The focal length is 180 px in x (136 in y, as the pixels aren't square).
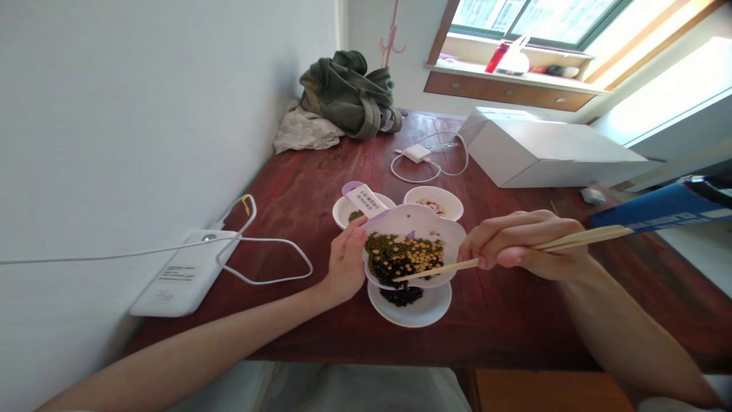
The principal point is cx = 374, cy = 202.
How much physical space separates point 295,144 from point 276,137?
6.3 centimetres

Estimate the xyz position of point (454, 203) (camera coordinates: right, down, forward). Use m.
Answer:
(0.166, 0.003, 0.377)

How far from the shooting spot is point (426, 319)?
0.751 feet

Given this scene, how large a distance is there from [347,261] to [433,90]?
191.7cm

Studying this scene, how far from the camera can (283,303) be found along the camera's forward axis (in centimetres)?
22.0

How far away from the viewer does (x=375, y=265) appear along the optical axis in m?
0.246

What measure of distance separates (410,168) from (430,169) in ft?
0.197

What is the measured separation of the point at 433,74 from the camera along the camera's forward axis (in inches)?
57.26

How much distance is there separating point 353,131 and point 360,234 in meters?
0.486

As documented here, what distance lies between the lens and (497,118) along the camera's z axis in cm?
53.4

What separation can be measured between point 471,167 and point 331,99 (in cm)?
50.0

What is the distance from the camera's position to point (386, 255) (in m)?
0.253

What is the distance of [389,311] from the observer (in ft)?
0.810

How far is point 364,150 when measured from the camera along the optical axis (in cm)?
54.4

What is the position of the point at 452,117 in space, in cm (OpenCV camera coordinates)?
(35.1, -51.9, 82.7)

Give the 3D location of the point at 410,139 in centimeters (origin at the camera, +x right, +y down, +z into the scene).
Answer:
(12.0, -28.8, 62.2)

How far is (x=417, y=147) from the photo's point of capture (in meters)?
0.520

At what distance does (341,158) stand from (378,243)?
0.357m
